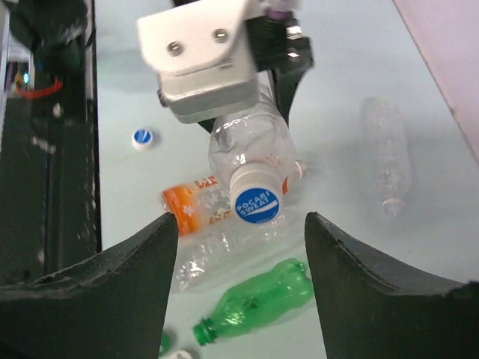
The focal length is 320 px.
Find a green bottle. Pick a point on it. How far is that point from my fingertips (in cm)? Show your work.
Where the fingertips would meet: at (239, 218), depth ≈ 14.9 cm
Green bottle: at (275, 292), depth ≈ 39.3 cm
Ahead = object depth − fingertip depth = 39.3 − 14.9 = 24.4 cm
Right of the fingertips ≈ 4.2 cm
Down from the fingertips ≈ 11.9 cm
Total distance = √(ahead² + right² + down²) = √(24.4² + 4.2² + 11.9²) = 27.5 cm
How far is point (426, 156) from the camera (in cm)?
62.1
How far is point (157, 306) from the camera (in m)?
0.11
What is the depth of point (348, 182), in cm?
55.0
